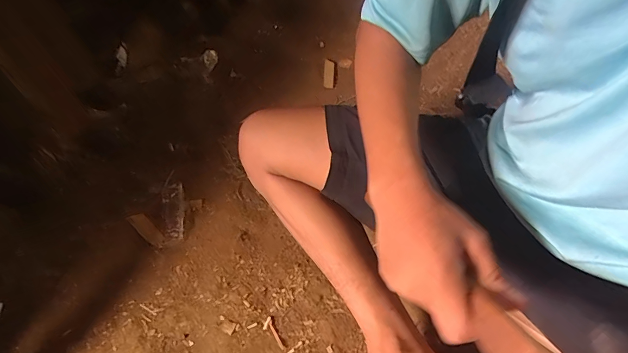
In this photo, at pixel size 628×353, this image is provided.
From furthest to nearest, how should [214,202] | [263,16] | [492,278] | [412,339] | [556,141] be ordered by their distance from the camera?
1. [263,16]
2. [214,202]
3. [412,339]
4. [556,141]
5. [492,278]

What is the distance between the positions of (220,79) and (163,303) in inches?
21.68

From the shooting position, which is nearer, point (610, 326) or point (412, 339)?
point (610, 326)

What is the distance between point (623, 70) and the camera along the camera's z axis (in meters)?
0.230

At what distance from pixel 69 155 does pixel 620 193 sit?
85.9cm

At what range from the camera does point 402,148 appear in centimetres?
31.3

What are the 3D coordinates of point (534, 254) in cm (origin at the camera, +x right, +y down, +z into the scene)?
(21.8, 7.8, 35.8)

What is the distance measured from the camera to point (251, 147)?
49.3 cm

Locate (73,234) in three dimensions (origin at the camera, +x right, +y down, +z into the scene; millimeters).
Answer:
(-457, 111, 685)

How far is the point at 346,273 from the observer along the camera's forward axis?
48.8 cm

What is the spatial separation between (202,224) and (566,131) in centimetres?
58.0

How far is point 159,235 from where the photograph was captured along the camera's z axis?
0.658 m

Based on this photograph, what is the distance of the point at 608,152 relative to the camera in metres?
0.248

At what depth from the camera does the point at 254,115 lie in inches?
20.18

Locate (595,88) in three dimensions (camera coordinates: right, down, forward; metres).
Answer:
(0.199, -0.062, 0.255)

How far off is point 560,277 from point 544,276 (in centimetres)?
1.3

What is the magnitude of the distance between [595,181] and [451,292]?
130 mm

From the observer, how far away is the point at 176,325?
57.1cm

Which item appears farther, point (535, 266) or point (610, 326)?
point (535, 266)

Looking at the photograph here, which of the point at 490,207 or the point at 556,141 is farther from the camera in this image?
the point at 490,207

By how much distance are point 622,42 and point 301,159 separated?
0.360 metres

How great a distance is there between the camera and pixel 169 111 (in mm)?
943

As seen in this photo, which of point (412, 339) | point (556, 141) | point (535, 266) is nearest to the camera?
point (556, 141)
